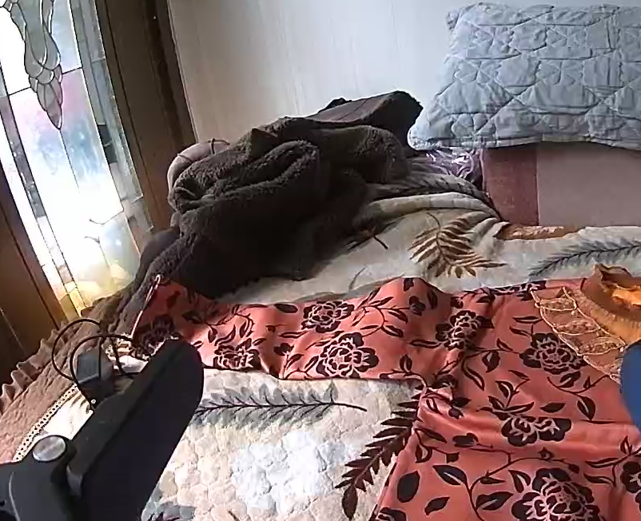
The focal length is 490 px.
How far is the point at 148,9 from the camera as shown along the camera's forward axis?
3.733 ft

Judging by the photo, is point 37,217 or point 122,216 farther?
point 122,216

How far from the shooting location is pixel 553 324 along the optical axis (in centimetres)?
53.8

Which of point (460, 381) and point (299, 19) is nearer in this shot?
point (460, 381)

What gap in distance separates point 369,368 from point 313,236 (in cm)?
29.6

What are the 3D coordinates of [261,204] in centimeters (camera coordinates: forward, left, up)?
(72.9, 8.9, 8.1)

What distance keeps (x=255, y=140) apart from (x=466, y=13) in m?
0.523

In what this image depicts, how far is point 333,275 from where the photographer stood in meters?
0.733

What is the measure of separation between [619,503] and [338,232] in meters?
0.581

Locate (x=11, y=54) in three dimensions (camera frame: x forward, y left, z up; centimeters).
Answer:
(83.6, 68.9, 40.2)

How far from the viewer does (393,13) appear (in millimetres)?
1015

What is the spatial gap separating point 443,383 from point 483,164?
50.3 cm

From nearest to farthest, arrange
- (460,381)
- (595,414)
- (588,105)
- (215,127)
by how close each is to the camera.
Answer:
(595,414) < (460,381) < (588,105) < (215,127)

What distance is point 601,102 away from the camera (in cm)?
61.7

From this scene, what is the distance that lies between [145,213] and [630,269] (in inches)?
45.24

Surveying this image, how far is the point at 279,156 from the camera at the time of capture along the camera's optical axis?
30.80 inches

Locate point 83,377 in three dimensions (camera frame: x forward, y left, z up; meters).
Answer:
(0.546, 0.296, -0.149)

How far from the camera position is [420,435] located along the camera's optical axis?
17.47 inches

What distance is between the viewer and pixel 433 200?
0.820 m

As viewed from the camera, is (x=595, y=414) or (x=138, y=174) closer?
(x=595, y=414)

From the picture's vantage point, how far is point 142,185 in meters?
1.251

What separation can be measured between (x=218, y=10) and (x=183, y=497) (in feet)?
3.967

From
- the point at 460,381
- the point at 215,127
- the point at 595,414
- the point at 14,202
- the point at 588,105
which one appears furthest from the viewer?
the point at 215,127
